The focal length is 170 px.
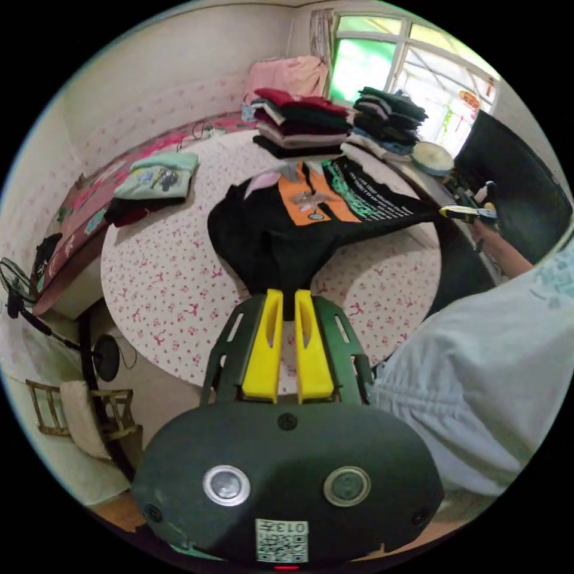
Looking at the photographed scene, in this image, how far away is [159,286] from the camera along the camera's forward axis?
13.79 inches

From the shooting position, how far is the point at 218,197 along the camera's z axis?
1.616 feet

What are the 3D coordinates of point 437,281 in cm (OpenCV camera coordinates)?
(48.8, -3.3, 42.7)

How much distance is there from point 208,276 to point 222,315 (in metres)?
0.105

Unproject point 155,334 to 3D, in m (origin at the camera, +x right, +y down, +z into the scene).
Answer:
(-0.306, 0.096, 0.304)

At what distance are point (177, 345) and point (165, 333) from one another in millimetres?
44

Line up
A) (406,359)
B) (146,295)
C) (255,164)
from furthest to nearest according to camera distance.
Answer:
(255,164) → (146,295) → (406,359)

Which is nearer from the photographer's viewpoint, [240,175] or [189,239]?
[189,239]

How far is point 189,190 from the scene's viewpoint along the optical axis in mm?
508

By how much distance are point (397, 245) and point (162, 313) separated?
27.01 inches

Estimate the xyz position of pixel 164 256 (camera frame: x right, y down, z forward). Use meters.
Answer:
(-0.349, -0.099, 0.385)

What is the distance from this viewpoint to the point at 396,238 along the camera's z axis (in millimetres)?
476

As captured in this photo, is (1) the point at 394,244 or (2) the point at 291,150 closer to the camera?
(1) the point at 394,244

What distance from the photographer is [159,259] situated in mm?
380

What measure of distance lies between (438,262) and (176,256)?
850 mm

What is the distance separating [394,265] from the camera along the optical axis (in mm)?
429

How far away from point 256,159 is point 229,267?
0.598 m

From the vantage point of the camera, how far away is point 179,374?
0.913 ft

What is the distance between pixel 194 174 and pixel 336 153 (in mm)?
732

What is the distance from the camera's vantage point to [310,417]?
0.047 m

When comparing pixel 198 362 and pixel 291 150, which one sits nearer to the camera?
pixel 198 362

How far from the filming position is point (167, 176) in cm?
39.7

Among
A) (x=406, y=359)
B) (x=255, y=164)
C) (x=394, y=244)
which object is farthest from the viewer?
(x=255, y=164)
